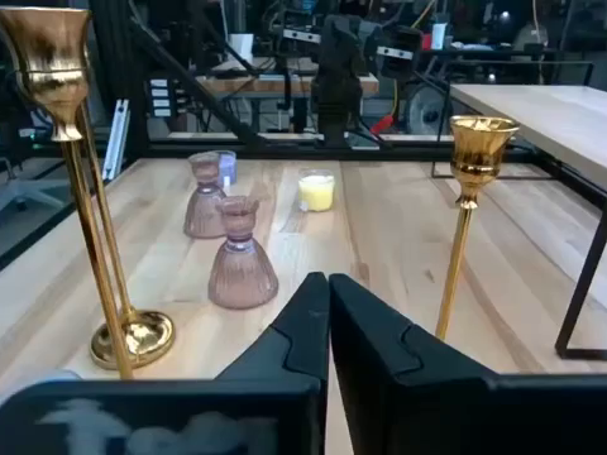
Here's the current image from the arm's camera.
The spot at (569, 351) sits 324 mm from the camera.
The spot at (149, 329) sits 329 mm from the camera.
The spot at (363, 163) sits 738 mm from the camera.
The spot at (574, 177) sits 644 mm from the camera.
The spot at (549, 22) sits 3758 mm from the camera.
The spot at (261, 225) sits 520 mm from the camera.
